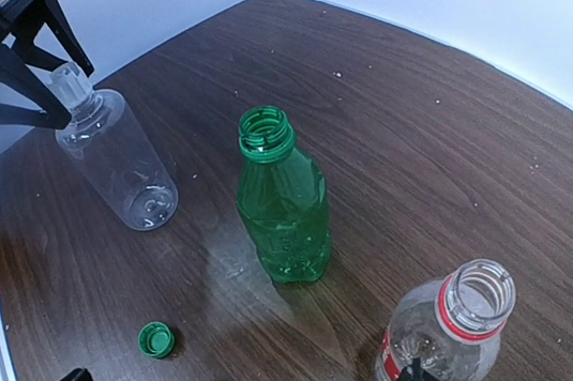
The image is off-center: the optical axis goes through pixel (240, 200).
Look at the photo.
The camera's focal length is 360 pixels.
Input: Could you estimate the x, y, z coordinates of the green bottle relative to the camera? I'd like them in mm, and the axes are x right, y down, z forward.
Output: [24, -5, 206]
